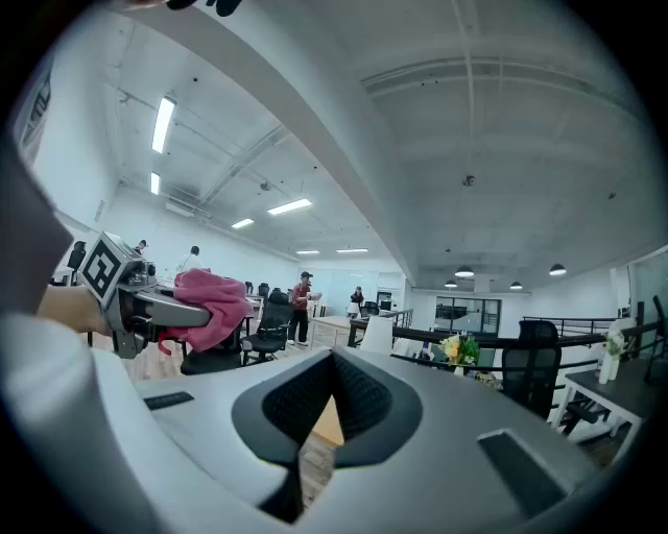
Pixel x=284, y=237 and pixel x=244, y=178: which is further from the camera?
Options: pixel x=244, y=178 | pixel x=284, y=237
pixel x=284, y=237
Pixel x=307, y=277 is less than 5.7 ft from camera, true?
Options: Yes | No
No
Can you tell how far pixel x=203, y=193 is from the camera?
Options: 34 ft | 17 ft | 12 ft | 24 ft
12 ft
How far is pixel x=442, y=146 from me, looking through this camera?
6 ft.
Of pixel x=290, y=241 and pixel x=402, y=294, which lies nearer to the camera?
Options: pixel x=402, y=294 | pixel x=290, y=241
pixel x=402, y=294
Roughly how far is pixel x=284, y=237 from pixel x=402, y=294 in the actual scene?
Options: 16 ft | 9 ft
16 ft
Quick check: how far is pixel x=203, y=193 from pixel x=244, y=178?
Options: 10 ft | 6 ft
6 ft
